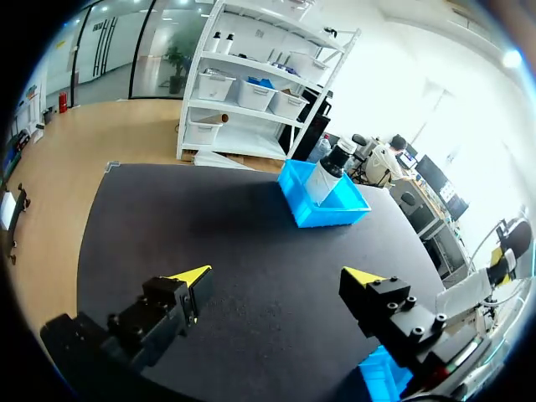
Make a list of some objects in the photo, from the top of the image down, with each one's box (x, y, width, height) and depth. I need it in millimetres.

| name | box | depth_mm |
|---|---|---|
| white storage bin | [287, 51, 42, 33] | 1139 |
| white metal shelf | [201, 51, 121, 41] | 1087 |
| white storage bin | [198, 73, 38, 28] | 1072 |
| white storage bin | [238, 80, 39, 31] | 1199 |
| white metal shelf | [188, 90, 115, 38] | 1206 |
| white storage bin | [270, 91, 39, 29] | 1345 |
| cardboard tube | [195, 114, 34, 10] | 1285 |
| white storage bin | [184, 118, 39, 27] | 1333 |
| white metal shelf | [183, 125, 103, 35] | 1633 |
| clear plastic bottle | [307, 134, 25, 29] | 1994 |
| white bottle | [305, 138, 52, 67] | 363 |
| blue plastic bin | [278, 159, 93, 69] | 524 |

